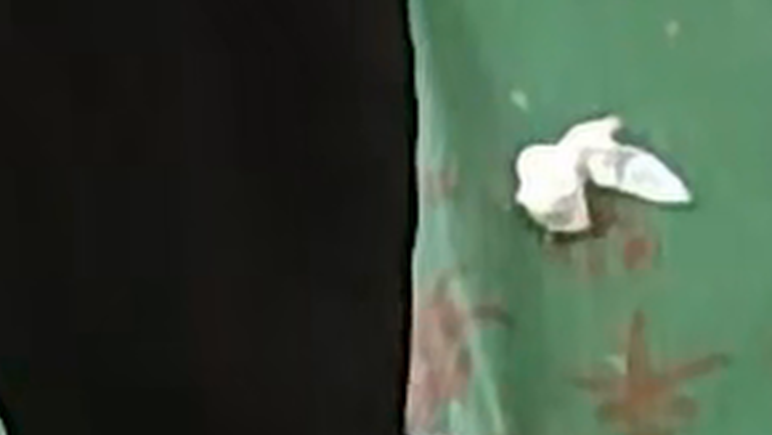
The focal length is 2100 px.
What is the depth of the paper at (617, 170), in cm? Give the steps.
Edge pixels: (517, 205), (668, 165)
Real span ~ 7.8 cm
Span in pixels = sqrt((668 - 517)**2 + (205 - 165)**2) = 156 px
Depth = focal length * real span / span in pixels = 2100 * 7.8 / 156 = 105.0 cm
